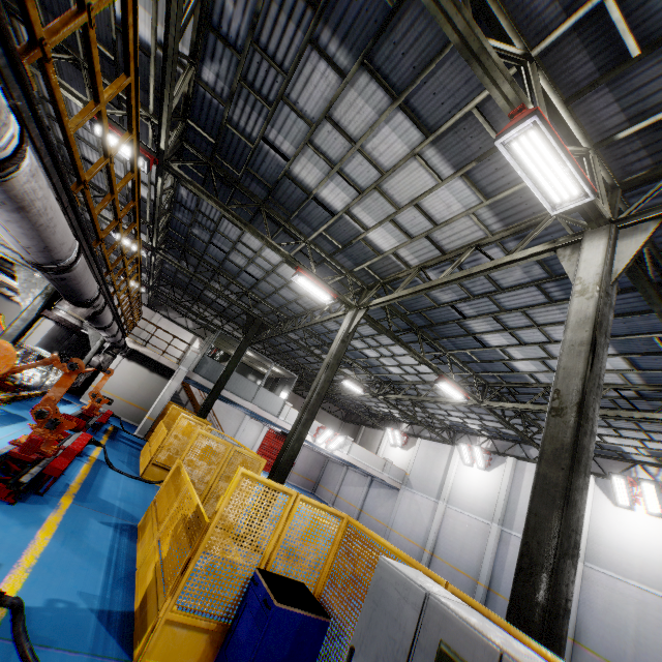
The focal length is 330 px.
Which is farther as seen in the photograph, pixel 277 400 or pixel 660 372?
pixel 277 400

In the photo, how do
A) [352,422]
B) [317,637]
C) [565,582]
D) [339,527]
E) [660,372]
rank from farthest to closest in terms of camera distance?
1. [352,422]
2. [660,372]
3. [339,527]
4. [317,637]
5. [565,582]

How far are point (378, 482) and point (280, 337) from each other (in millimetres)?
15315

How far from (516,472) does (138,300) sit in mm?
22111

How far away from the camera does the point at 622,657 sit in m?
12.7

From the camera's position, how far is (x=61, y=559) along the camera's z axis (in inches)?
190

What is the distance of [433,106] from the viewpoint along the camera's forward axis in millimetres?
6141

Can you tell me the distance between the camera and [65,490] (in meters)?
7.07

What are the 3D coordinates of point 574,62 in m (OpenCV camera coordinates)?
(3.55, -3.91, 4.82)

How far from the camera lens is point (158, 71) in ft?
26.8

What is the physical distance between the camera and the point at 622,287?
7.76m

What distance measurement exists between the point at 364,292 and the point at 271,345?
15351mm

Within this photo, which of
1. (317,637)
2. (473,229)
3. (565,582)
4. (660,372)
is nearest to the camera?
(565,582)

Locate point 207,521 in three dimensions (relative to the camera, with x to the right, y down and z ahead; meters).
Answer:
(-1.60, 2.47, 4.29)

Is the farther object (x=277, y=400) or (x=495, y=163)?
(x=277, y=400)

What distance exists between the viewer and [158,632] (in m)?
3.86

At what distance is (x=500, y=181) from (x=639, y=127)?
2153mm

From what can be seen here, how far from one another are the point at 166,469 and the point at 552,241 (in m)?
12.5

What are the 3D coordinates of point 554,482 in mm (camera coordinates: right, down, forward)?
(2712, 1835, 4008)

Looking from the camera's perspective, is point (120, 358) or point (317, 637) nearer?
point (317, 637)

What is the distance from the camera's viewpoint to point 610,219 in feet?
18.1

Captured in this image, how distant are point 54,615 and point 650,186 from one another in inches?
419

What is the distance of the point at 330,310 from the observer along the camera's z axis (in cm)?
1434
